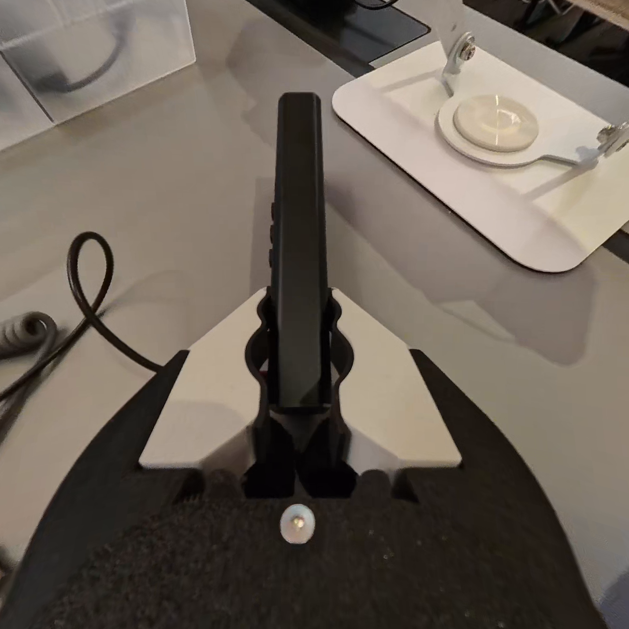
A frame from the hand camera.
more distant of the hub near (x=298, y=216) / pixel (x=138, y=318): pixel (x=138, y=318)
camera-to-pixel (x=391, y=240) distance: 19.9 cm
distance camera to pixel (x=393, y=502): 5.3 cm
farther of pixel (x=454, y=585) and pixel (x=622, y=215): pixel (x=622, y=215)
